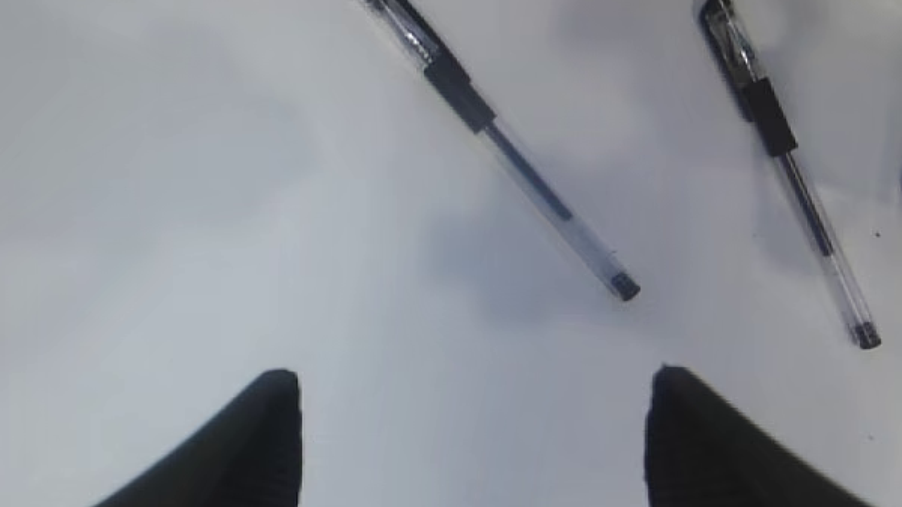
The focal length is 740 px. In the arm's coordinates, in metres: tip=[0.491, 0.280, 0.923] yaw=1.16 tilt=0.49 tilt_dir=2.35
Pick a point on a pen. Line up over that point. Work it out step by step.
Pen: at (439, 66)
Where the gripper would land: (391, 349)
Offset right in the image ≈ 0.016 m
Offset up in the image ≈ 0.099 m
Image right, in the arm's axes = (cos(yaw), sin(yaw)) = (cos(1.16), sin(1.16)) = (0.399, 0.917)
Image up, in the arm's axes = (-sin(yaw), cos(yaw)) = (-0.917, 0.399)
Move = offset right × image right + offset up × image up = 0.016 × (0.399, 0.917) + 0.099 × (-0.917, 0.399) = (-0.084, 0.054) m
New position = tip + move = (0.491, 0.280) + (-0.084, 0.054) = (0.407, 0.334) m
Distance to move = √((-0.084)² + 0.054²) = 0.100 m
Lined up already (within 0.02 m)? 0.100 ≥ 0.02, so no
